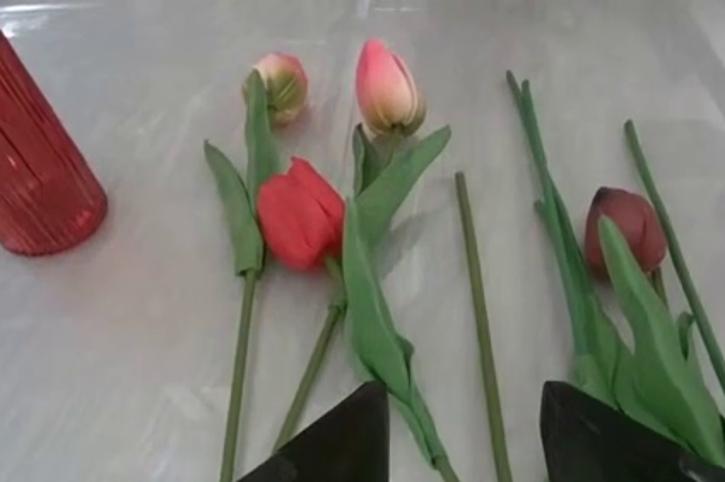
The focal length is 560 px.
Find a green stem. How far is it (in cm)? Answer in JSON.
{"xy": [719, 361], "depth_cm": 21.4}
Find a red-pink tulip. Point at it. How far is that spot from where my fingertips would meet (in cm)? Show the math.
Where the fingertips would meet: pixel (465, 409), depth: about 11.0 cm
Red-pink tulip: pixel (300, 204), depth: about 23.3 cm
Ahead = object depth - fingertip depth = 23.3 - 11.0 = 12.3 cm
Right of the fingertips: about -5.8 cm
Down from the fingertips: about -6.5 cm
Straight-line distance = sqrt(ahead^2 + right^2 + down^2) = sqrt(12.3^2 + (-5.8)^2 + (-6.5)^2) = 15.1 cm
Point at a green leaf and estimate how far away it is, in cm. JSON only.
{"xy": [247, 241], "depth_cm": 24.8}
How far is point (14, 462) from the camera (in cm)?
20.1
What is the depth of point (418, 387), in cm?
21.3
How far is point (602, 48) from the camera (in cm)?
34.3
